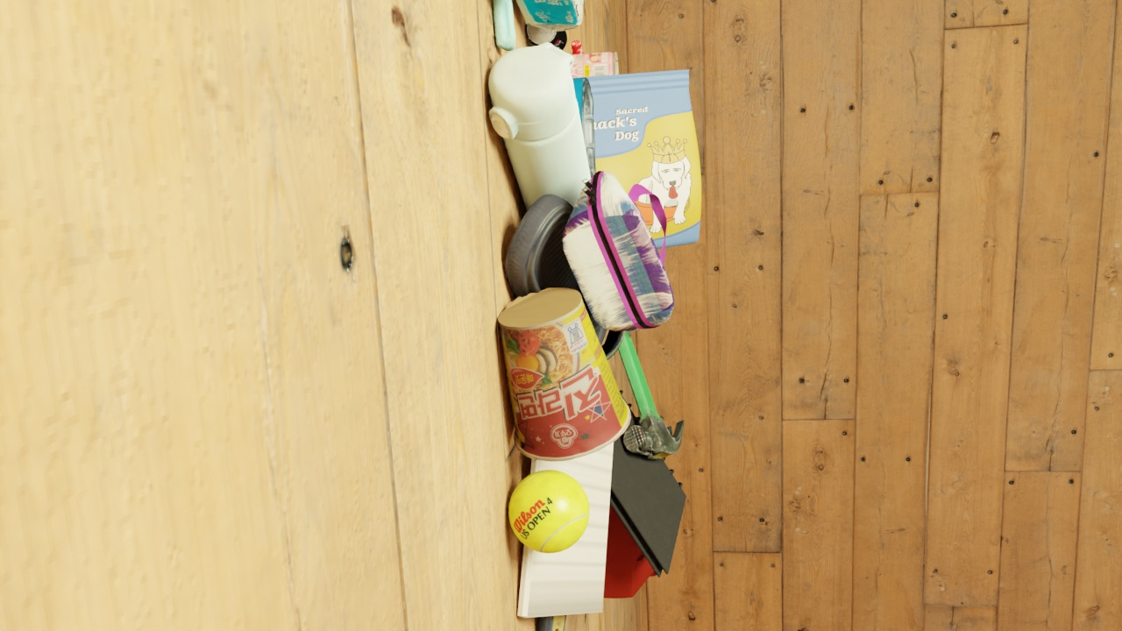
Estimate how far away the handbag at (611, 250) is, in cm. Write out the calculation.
Edges: (595, 173), (665, 322)
Real span ≈ 14.2 cm
Span in the image = √((665 - 595)² + (322 - 173)²) = 165 px
Focal length ≈ 800 px
Depth = focal length · real span / span in the image = 800 · 14.2 / 165 = 68.8 cm
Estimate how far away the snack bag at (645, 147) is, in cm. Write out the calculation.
Edges: (646, 72), (669, 246)
Real span ≈ 21.2 cm
Span in the image = √((669 - 646)² + (246 - 72)²) = 176 px
Depth = focal length · real span / span in the image = 800 · 21.2 / 176 = 96.4 cm
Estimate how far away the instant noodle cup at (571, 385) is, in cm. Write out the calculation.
Edges: (530, 293), (584, 455)
Real span ≈ 13.6 cm
Span in the image = √((584 - 530)² + (455 - 293)²) = 171 px
Depth = focal length · real span / span in the image = 800 · 13.6 / 171 = 63.6 cm
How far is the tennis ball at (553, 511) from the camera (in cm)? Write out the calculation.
Edges: (549, 469), (549, 553)
Real span ≈ 6.7 cm
Span in the image = 553 - 469 = 84 px
Depth = focal length · real span / span in the image = 800 · 6.7 / 84 = 63.8 cm
